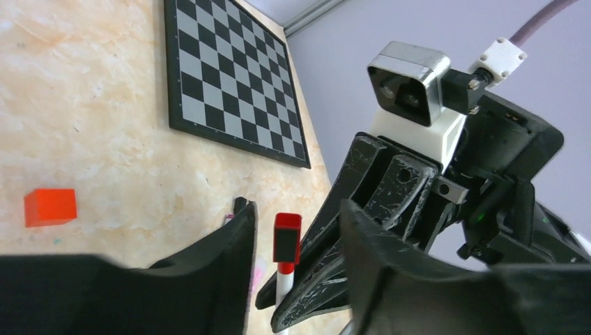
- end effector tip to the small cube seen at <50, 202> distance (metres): 0.21
